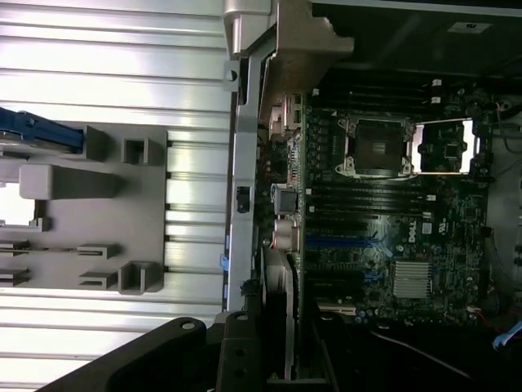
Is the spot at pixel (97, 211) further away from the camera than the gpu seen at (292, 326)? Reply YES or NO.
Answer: YES
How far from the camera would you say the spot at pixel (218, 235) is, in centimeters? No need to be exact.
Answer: 41 centimeters
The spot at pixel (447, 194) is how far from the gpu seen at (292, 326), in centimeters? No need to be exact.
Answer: 35 centimeters
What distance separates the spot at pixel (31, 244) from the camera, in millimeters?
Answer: 399 millimeters
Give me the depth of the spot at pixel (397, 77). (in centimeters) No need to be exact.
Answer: 39 centimeters
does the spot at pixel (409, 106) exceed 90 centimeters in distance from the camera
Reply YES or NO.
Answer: NO
